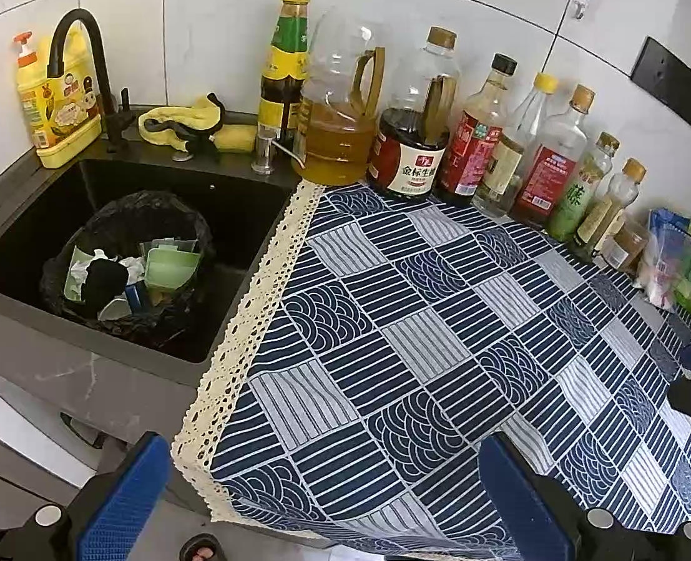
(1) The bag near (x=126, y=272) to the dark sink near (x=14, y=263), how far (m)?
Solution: 0.206 m
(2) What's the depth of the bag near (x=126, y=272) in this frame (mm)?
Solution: 482 mm
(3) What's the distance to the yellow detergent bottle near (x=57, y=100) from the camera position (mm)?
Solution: 450 mm
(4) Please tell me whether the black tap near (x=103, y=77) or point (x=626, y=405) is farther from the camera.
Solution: The black tap near (x=103, y=77)
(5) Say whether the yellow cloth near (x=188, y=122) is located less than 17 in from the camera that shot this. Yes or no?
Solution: No
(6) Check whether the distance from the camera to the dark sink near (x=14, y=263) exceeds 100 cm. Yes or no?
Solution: No
